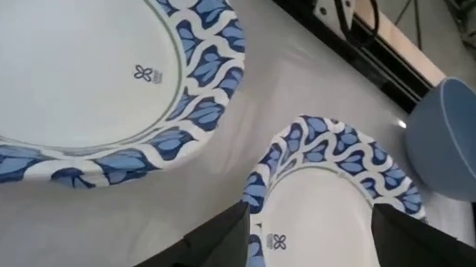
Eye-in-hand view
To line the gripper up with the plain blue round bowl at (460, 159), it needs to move 0.160 meters right.
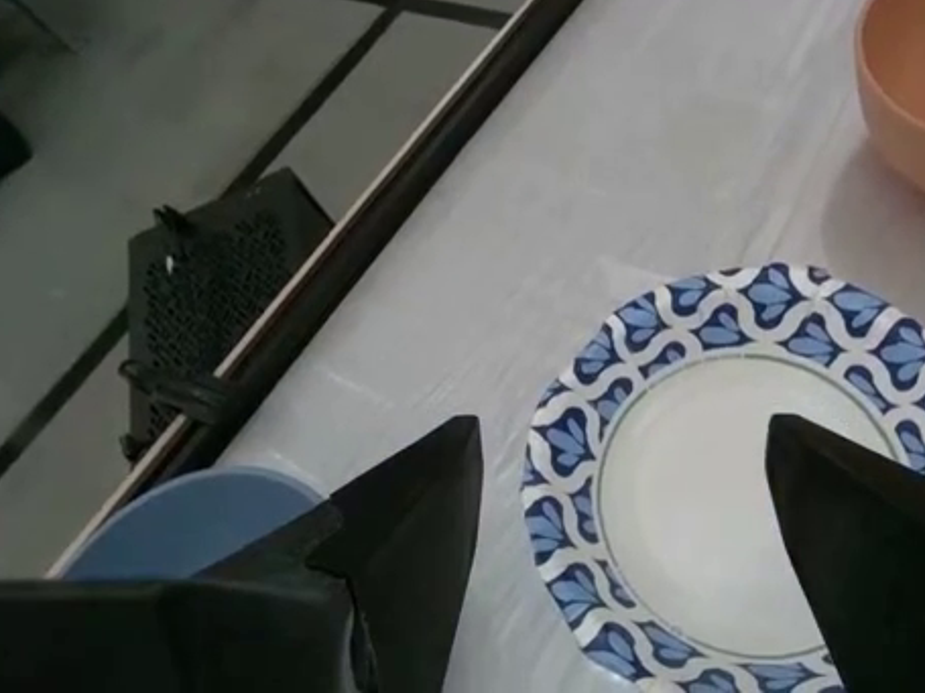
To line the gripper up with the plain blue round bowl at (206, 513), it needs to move 0.163 meters left.
